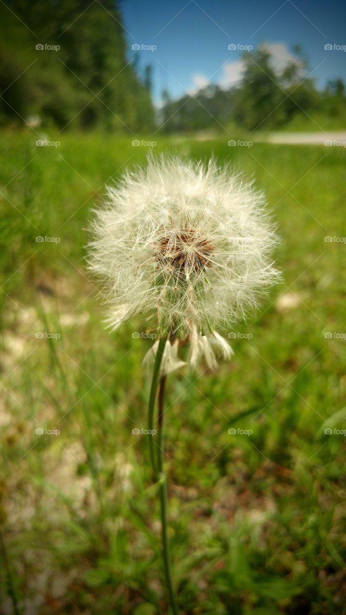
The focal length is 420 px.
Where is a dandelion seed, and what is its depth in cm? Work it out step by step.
Location: (183, 252)
Edge pixels: (163, 156), (209, 364)
Size in the image = sqrt((209 - 163)^2 + (364 - 156)^2) = 213 px
True size: about 4.7 cm
Depth = focal length * true size / size in the image = 420 * 4.7 / 213 = 9.3 cm
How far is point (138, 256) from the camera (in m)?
0.090
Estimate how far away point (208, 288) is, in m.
0.090
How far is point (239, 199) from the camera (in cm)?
10.0
